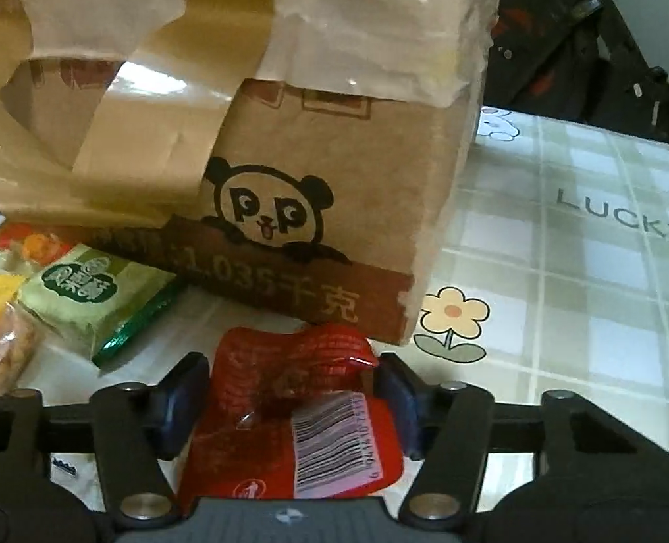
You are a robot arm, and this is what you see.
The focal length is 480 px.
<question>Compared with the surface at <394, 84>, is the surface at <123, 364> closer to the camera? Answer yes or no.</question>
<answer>No.</answer>
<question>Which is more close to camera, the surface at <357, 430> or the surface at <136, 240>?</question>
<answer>The surface at <357, 430>.</answer>
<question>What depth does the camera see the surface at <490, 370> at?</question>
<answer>17.3cm.</answer>
